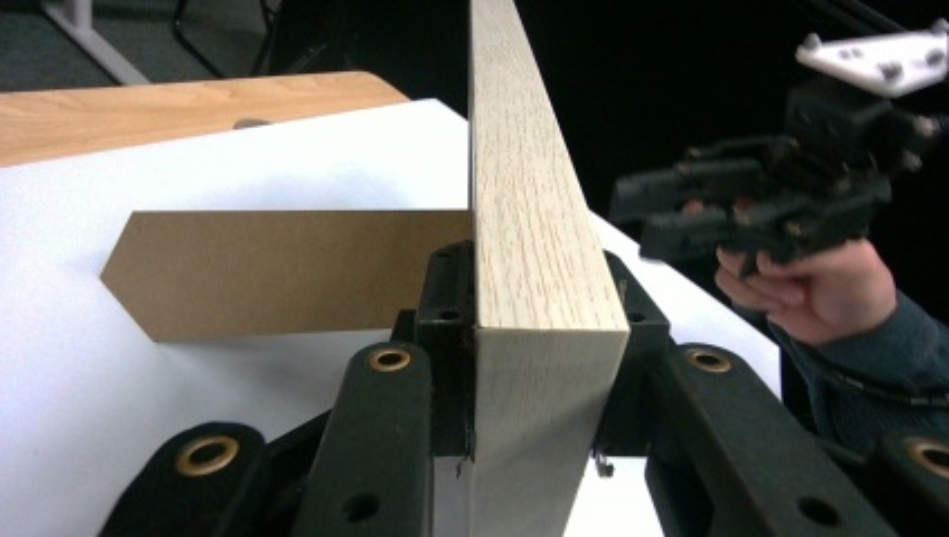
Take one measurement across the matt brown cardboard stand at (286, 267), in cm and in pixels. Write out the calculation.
Actual span ≈ 6.0 cm
Edges: (286, 211), (286, 332)
Apparent span = 332 - 211 = 121 px
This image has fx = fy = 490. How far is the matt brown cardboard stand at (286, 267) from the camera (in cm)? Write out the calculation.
Depth = focal length * actual span / apparent span = 490 * 6.0 / 121 = 24.3 cm
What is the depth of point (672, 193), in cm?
26.0
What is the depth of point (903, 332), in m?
0.288
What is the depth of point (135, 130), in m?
0.355
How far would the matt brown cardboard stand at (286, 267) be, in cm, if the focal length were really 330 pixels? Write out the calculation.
Depth = focal length * actual span / apparent span = 330 * 6.0 / 121 = 16.4 cm
